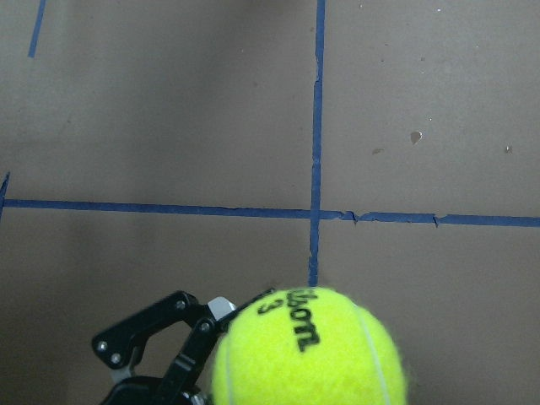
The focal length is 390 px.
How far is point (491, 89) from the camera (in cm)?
43.2
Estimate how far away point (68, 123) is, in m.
0.507
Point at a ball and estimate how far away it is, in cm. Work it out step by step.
Position in the image: (302, 346)
Endpoints: (218, 345), (395, 345)
Apparent size = 395 - 218 = 177 px
True size ≈ 6.4 cm
Distance from the camera = focal length * true size / apparent size = 390 * 6.4 / 177 = 14.1 cm
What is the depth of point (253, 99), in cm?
47.4
